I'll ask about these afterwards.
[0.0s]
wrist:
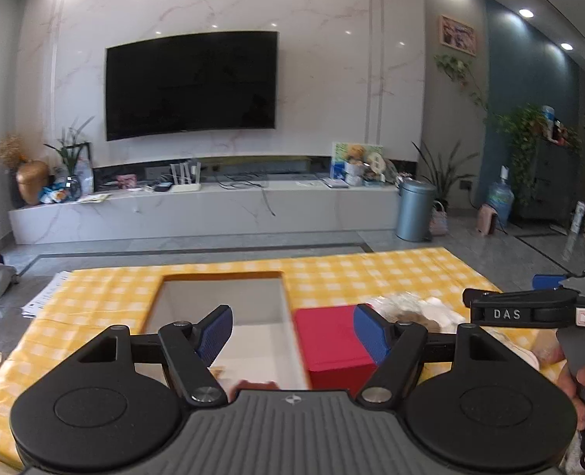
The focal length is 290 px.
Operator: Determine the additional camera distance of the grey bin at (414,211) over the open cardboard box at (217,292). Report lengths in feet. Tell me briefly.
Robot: Around 4.2 ft, I think.
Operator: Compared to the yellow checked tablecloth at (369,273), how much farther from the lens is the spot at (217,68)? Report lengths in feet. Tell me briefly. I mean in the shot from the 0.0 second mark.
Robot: 2.7 ft, approximately.
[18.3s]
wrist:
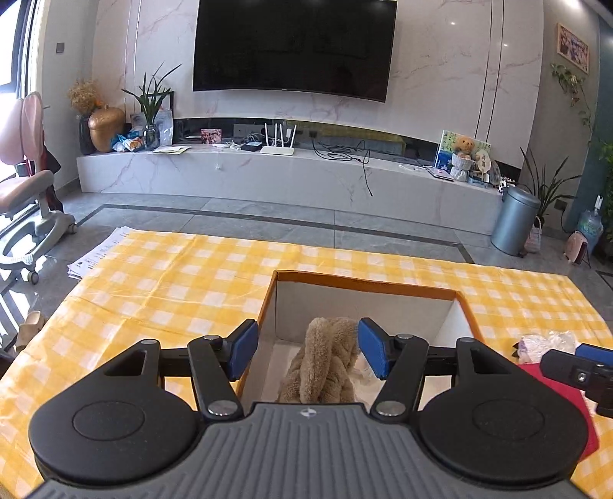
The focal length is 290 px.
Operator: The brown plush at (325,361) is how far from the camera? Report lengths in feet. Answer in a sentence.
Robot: It's 0.6 ft away.
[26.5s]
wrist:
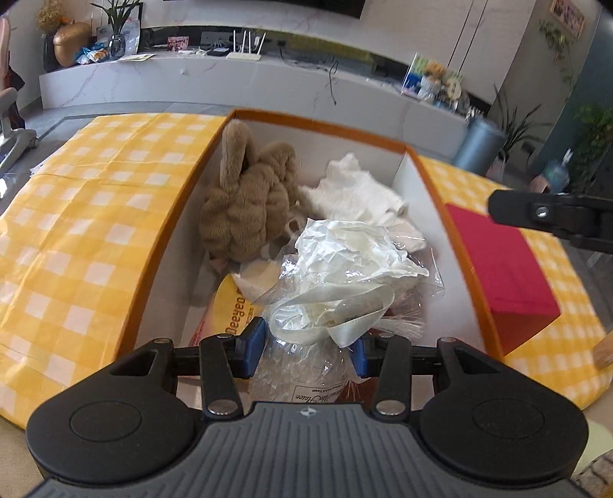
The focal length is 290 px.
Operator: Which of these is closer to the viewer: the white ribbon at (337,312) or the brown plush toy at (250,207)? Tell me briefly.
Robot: The white ribbon, by the look of it.
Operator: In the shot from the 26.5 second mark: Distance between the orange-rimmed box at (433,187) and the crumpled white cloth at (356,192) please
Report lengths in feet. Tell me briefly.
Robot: Roughly 0.3 ft.
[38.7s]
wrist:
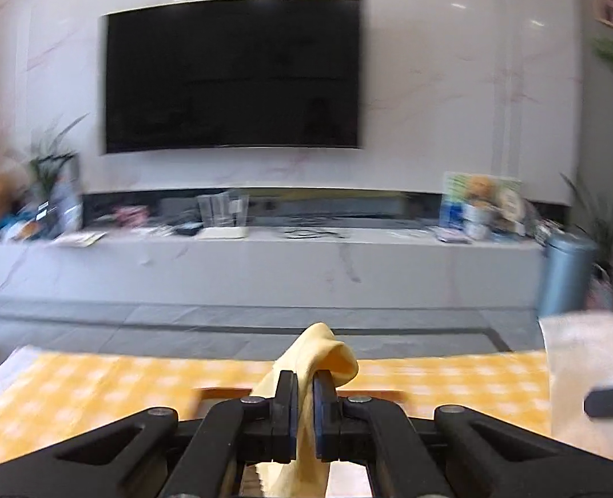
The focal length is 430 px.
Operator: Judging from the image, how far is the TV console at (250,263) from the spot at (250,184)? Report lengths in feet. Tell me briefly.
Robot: Around 1.3 ft.
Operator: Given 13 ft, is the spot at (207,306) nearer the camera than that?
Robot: yes
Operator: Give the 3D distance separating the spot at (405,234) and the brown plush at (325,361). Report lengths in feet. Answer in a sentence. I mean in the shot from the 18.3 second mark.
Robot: My estimate is 4.6 ft.
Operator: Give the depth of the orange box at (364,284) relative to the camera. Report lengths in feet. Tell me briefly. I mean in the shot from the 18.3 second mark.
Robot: Approximately 0.9 ft.
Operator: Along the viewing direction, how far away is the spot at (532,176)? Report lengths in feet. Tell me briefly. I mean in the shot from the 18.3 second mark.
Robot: 5.1 ft, roughly.
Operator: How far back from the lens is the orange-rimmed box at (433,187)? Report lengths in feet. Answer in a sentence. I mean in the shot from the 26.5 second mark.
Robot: The orange-rimmed box at (433,187) sits about 0.8 ft away.
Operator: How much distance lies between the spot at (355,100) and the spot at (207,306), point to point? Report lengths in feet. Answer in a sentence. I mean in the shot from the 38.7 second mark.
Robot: The distance is about 3.4 ft.
